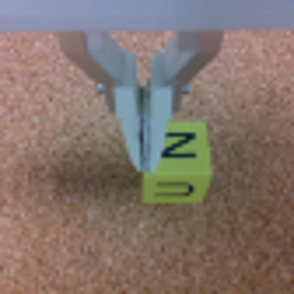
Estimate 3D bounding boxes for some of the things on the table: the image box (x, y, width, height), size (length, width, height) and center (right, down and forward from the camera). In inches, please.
yellow letter cube: [144, 122, 70, 81], [1.4, 1.4, 1.3], [0.6, 0.4, 8.2] in

